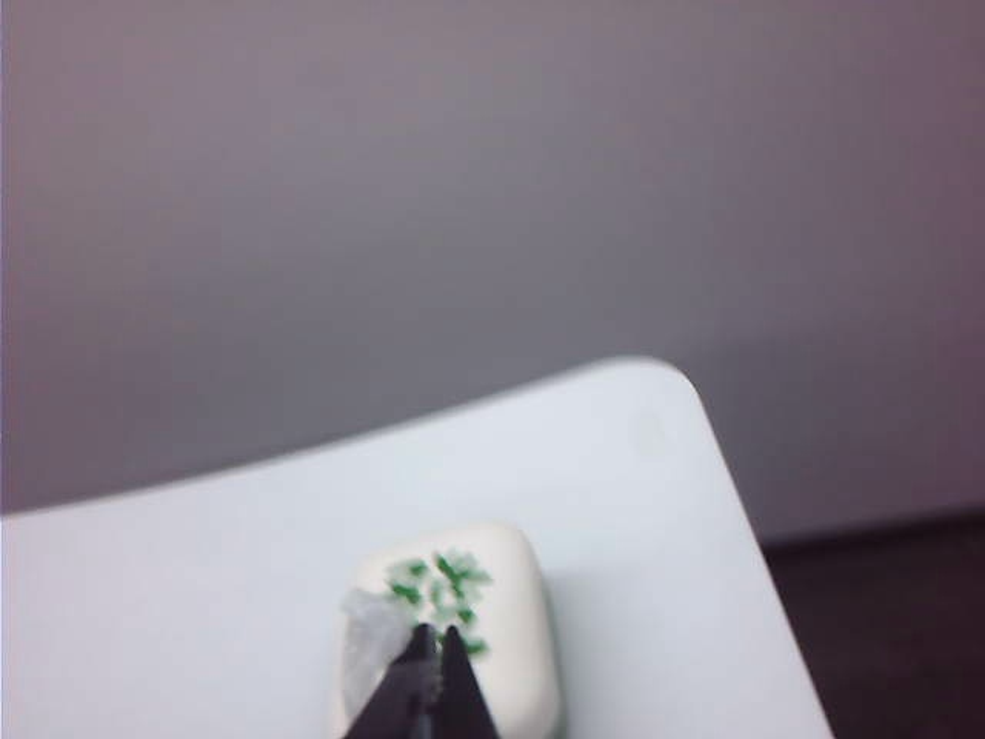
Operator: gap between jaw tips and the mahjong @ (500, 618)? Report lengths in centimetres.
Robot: roughly 18.8 cm
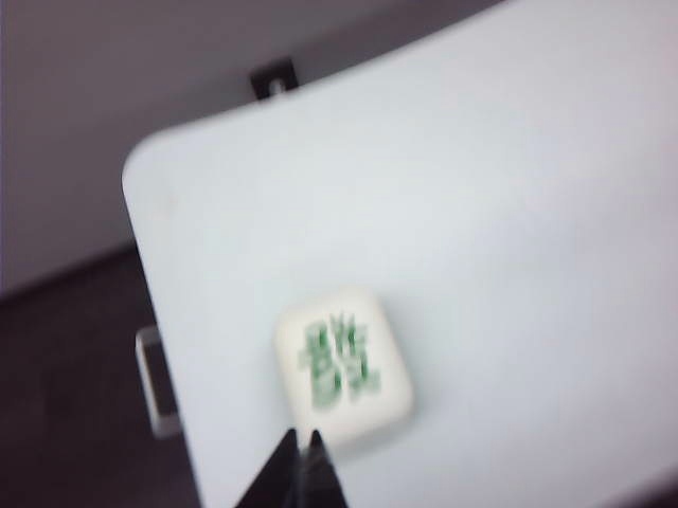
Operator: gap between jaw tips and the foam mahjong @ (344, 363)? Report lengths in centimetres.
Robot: roughly 23.9 cm
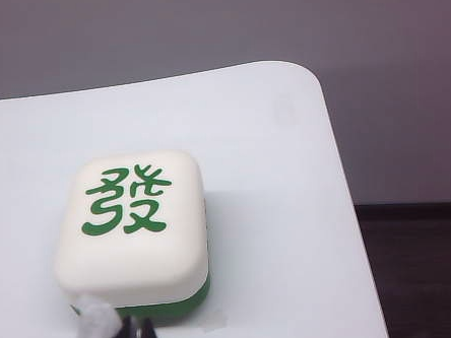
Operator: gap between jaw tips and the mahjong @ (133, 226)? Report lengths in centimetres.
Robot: roughly 16.2 cm
